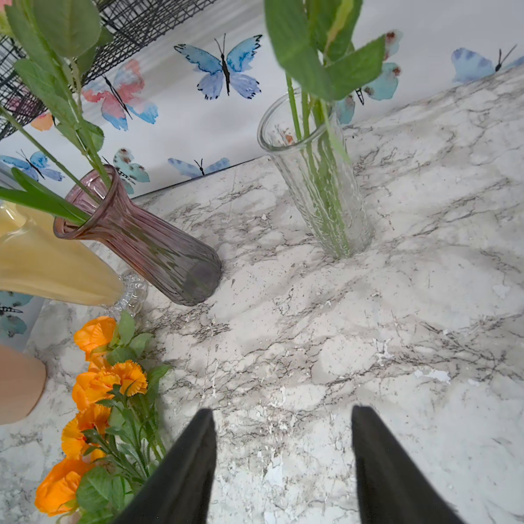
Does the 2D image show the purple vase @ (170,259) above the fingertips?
Yes

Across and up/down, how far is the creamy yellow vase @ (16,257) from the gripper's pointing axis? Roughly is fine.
Left: 33 cm and down: 7 cm

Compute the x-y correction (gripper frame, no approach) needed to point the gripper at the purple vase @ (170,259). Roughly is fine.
Left: 14 cm and down: 9 cm

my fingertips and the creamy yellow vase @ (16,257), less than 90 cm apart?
Yes

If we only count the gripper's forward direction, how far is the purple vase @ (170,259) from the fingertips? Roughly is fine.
About 29 cm

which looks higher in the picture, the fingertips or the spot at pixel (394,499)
The fingertips

